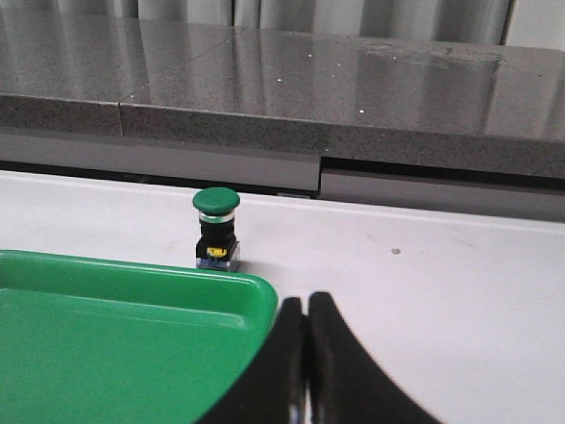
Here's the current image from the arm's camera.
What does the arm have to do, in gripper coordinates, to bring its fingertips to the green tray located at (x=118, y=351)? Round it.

13 centimetres left, 14 centimetres down and 18 centimetres forward

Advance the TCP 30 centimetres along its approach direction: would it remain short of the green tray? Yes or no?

No

